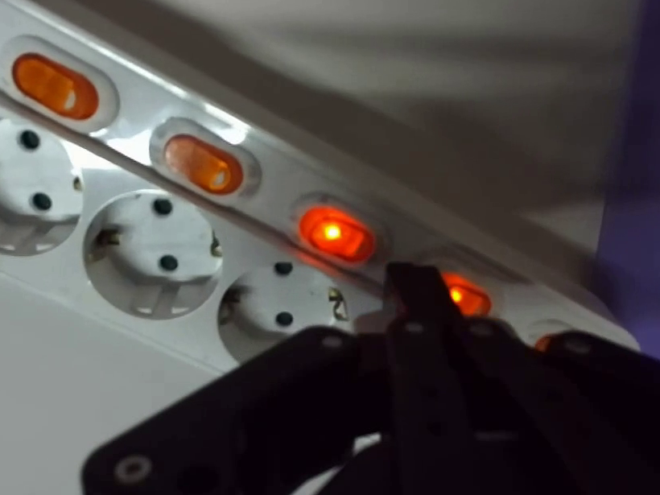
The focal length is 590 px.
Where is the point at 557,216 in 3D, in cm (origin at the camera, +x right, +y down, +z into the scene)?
(8.0, -1.1, 21.1)

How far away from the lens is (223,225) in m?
0.174

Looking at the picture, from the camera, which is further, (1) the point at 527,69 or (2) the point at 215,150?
(1) the point at 527,69

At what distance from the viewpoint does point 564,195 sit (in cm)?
20.7

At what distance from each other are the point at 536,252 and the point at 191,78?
0.439 feet

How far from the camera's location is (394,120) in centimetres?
19.2

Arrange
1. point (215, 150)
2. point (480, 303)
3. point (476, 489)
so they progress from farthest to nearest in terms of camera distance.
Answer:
point (480, 303) > point (215, 150) > point (476, 489)

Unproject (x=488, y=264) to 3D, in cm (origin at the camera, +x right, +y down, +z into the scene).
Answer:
(4.8, 0.5, 18.0)

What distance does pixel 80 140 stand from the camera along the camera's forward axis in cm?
16.2

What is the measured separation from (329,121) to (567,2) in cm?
8.0

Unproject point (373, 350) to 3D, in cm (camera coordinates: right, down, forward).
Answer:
(0.9, 2.2, 12.9)

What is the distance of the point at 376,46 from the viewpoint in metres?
0.181

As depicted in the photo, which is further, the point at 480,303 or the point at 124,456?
the point at 480,303

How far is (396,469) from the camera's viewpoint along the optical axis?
8.2cm

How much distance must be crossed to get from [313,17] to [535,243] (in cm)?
11.1

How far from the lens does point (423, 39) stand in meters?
0.181

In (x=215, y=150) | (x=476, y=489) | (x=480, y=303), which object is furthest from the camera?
(x=480, y=303)

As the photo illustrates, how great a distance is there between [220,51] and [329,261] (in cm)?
7.2

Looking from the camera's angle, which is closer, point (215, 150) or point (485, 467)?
point (485, 467)

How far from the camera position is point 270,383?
0.106 meters

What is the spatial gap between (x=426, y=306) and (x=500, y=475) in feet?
0.189

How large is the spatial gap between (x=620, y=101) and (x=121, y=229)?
166mm

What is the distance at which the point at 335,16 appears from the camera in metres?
0.177
